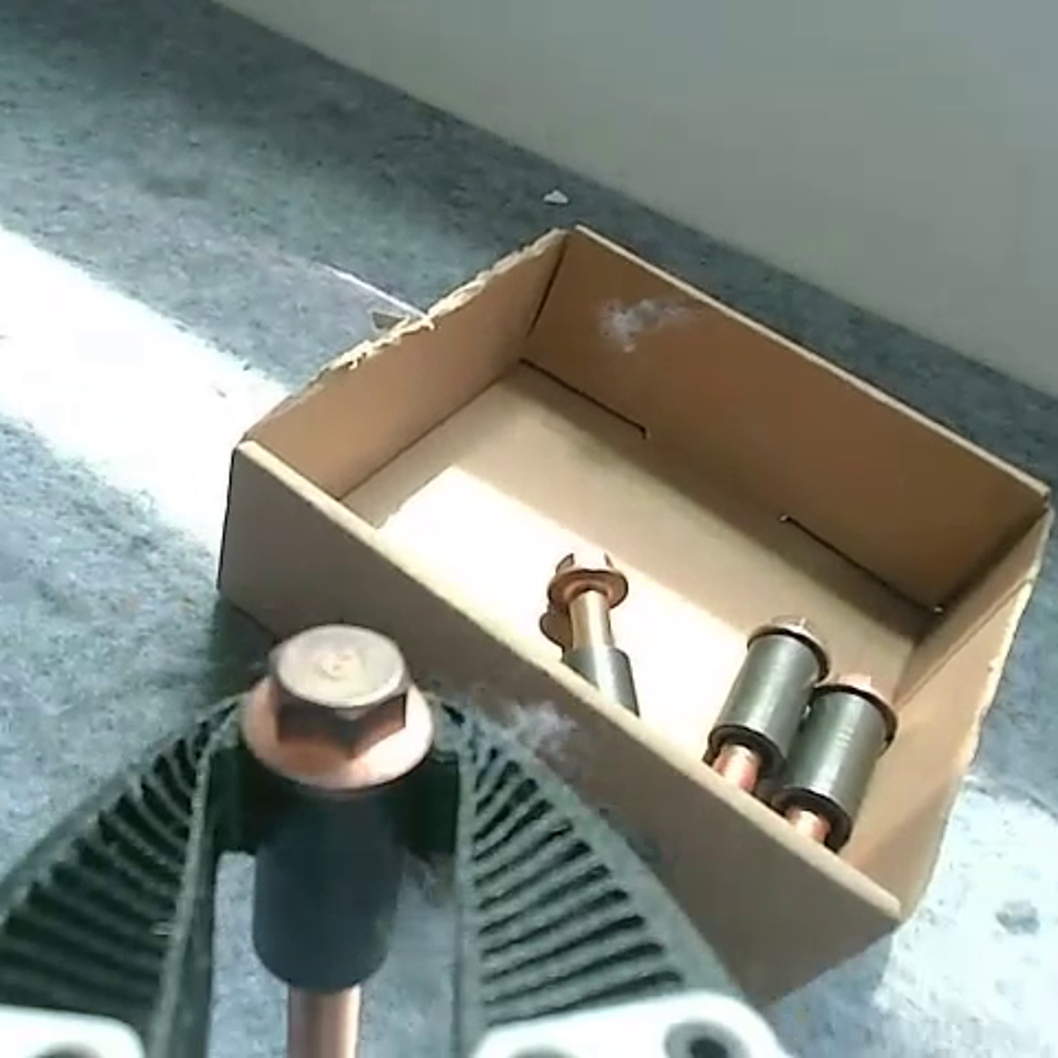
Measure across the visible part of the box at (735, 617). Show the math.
Physical size ≈ 15.9 cm
Edges: (370, 341), (957, 786)
Apparent size = √((957 - 370)² + (786 - 341)²) = 737 px
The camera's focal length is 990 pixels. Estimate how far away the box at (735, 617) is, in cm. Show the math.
Depth = focal length × physical size / apparent size = 990 × 15.9 / 737 = 21.4 cm
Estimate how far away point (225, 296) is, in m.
0.334
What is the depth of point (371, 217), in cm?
39.1
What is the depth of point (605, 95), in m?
0.432
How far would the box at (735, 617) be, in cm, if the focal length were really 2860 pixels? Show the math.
Depth = focal length × physical size / apparent size = 2860 × 15.9 / 737 = 61.7 cm
